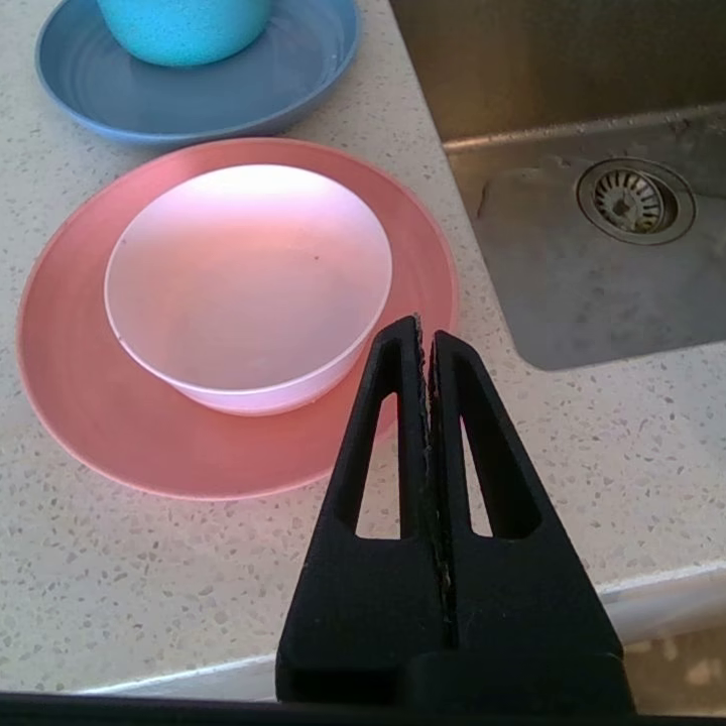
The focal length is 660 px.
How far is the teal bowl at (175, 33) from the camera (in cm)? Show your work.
True span ≈ 9.1 cm
Edge pixels: (111, 33), (261, 33)
Span in the image = 261 - 111 = 150 px
Depth = focal length × true span / span in the image = 660 × 9.1 / 150 = 40.0 cm
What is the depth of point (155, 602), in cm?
27.4
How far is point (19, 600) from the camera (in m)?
0.276
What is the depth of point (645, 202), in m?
0.674
